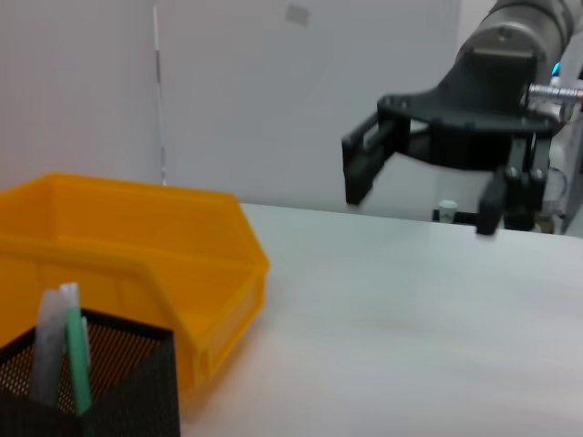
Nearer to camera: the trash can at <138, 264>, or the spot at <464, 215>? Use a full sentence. From the camera's viewpoint, the closer of the trash can at <138, 264> and the spot at <464, 215> is the trash can at <138, 264>.
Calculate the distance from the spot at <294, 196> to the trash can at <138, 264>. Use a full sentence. Going straight from the spot at <294, 196> to the trash can at <138, 264> covers 18.8in.
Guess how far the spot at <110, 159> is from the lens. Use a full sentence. The distance between the lens and the spot at <110, 159> is 27.4in.
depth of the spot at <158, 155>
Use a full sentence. The depth of the spot at <158, 155> is 32.2in.
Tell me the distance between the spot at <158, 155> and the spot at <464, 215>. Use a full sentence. The Euclidean distance from the spot at <158, 155> to the spot at <464, 215> measures 81.0in.
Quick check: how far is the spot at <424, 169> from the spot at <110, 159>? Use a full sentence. The distance of the spot at <424, 169> from the spot at <110, 159> is about 16.3in.
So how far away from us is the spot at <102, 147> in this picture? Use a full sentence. Along the camera's viewing axis, the spot at <102, 147> is 26.6in out.
